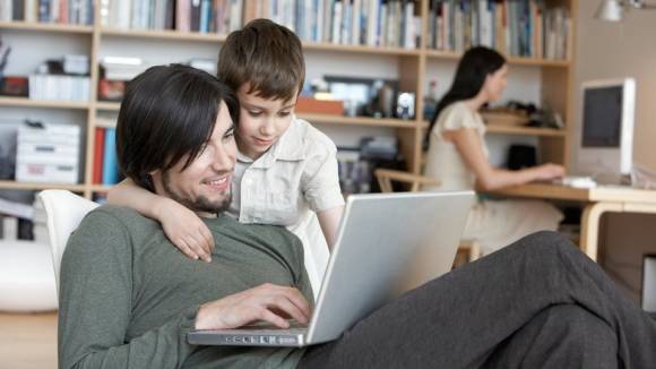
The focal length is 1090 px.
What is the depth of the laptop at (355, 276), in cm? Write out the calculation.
Opposite edges: (211, 345), (471, 191)
Real size ~ 39.1 cm
Size in pixels = sqrt((471 - 211)**2 + (345 - 191)**2) = 302 px
Depth = focal length * real size / size in pixels = 1090 * 39.1 / 302 = 141.1 cm
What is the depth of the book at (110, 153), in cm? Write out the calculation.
Opposite edges: (110, 127), (110, 185)
Real size ~ 26.5 cm
Size in pixels = 185 - 127 = 58 px
Depth = focal length * real size / size in pixels = 1090 * 26.5 / 58 = 498.0 cm
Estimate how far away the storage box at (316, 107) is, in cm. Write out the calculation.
Opposite edges: (296, 104), (344, 107)
Real size ~ 22.1 cm
Size in pixels = sqrt((344 - 296)**2 + (107 - 104)**2) = 48 px
Depth = focal length * real size / size in pixels = 1090 * 22.1 / 48 = 501.9 cm
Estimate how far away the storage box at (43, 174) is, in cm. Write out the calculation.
Opposite edges: (15, 172), (78, 174)
Real size ~ 28.3 cm
Size in pixels = sqrt((78 - 15)**2 + (174 - 172)**2) = 63 px
Depth = focal length * real size / size in pixels = 1090 * 28.3 / 63 = 489.6 cm
